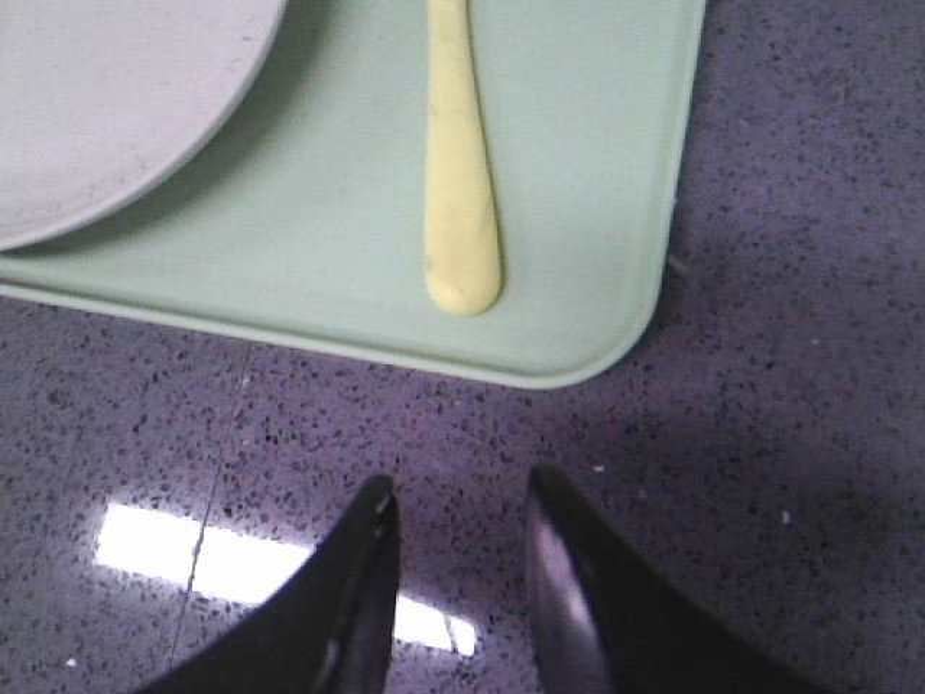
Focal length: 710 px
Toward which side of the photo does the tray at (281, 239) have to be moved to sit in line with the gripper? Right
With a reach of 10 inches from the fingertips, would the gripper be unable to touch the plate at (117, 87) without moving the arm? No
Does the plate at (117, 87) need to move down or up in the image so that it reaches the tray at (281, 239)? Down
